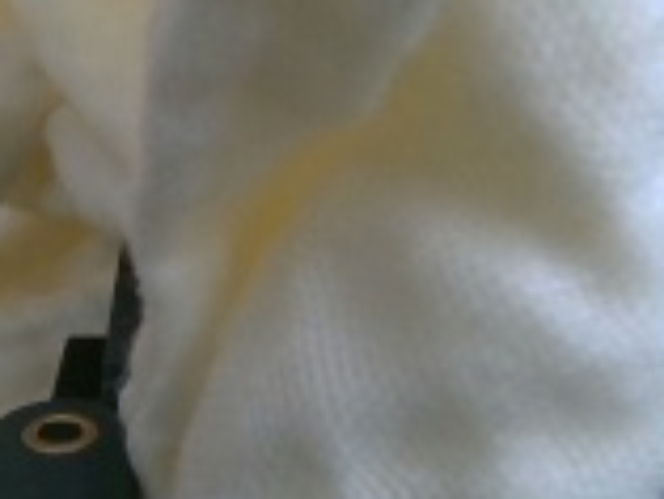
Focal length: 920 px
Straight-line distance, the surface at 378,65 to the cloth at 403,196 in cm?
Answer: Roughly 0.8 cm.
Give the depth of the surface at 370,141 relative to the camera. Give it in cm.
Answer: Approximately 6.1 cm.
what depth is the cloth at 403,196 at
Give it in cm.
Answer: 5.9 cm.
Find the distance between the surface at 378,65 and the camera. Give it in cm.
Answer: Roughly 5.8 cm.
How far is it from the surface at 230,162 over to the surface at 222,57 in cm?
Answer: The distance is about 0.8 cm.
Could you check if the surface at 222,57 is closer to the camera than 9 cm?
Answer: Yes
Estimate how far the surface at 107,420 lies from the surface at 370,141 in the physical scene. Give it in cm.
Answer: 3.7 cm or so.
